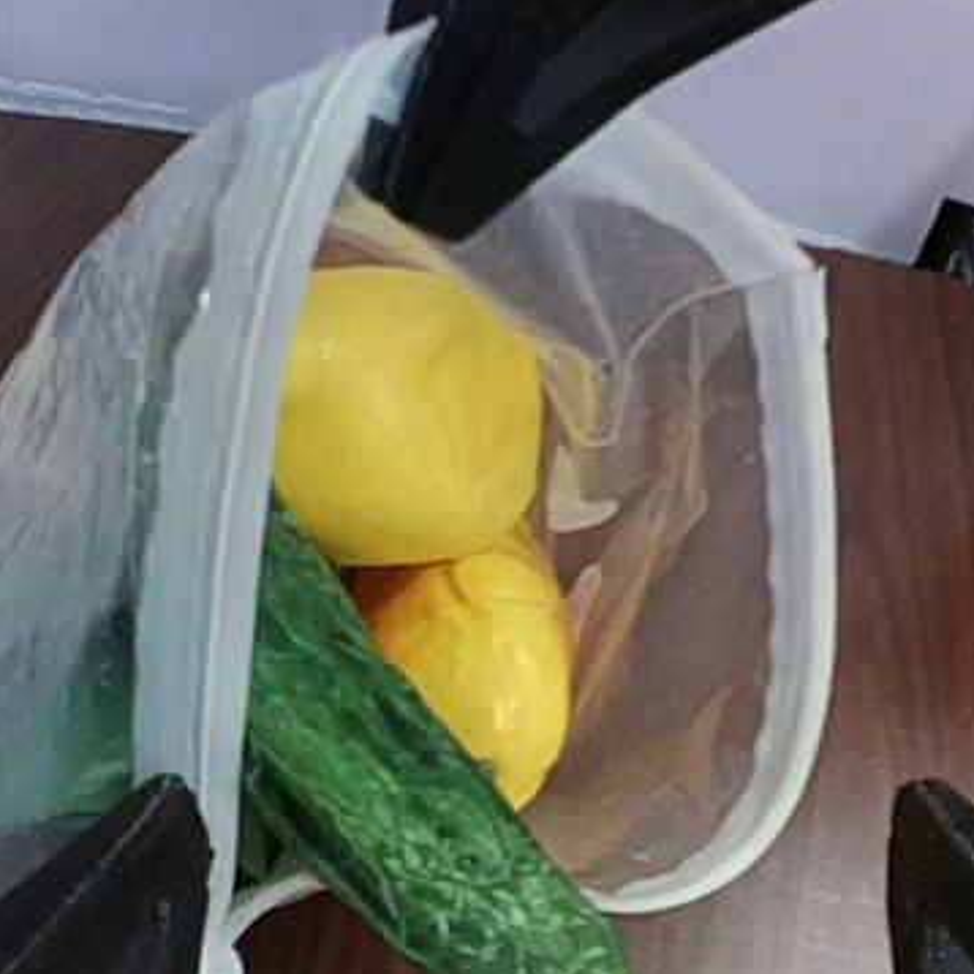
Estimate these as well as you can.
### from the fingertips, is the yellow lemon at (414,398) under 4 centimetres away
no

